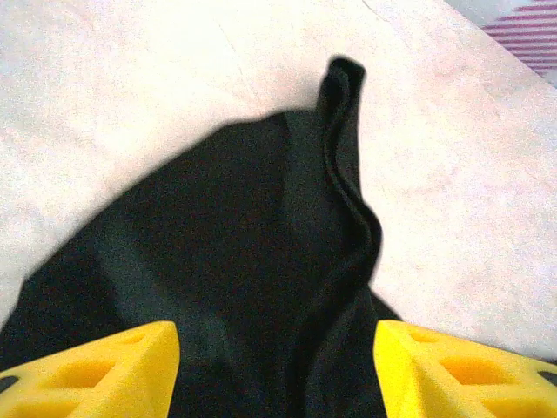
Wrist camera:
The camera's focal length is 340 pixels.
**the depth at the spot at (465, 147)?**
0.250 metres

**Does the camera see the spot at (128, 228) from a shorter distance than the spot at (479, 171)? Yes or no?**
yes

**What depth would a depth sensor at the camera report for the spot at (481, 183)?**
0.257 metres

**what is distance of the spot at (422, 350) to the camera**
0.072 metres

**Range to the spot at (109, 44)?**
0.155 metres

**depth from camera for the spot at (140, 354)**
0.071 metres

